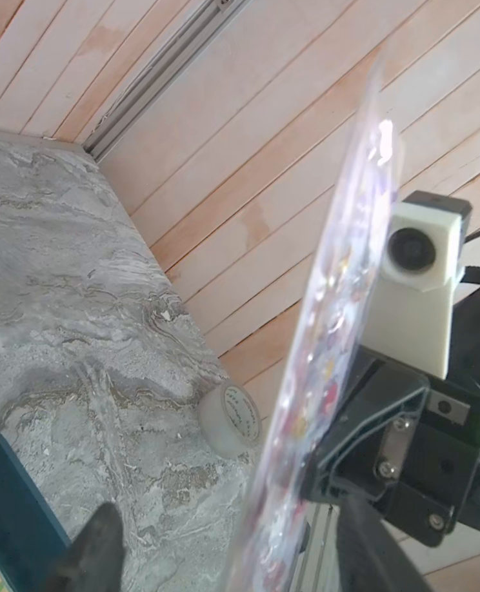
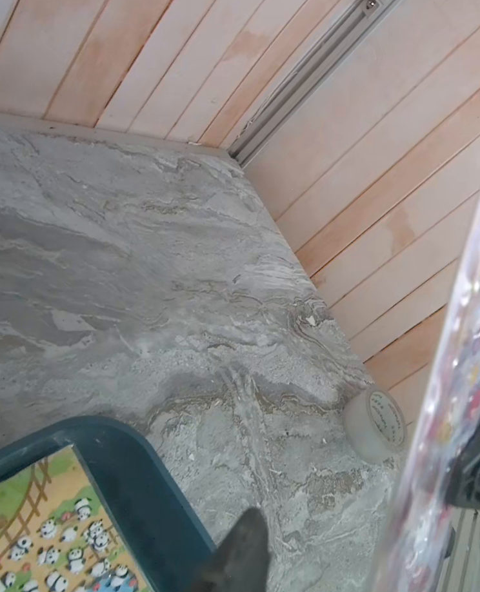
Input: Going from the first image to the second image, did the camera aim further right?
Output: no
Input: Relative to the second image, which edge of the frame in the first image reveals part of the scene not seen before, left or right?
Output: right
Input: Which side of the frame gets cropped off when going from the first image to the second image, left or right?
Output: right
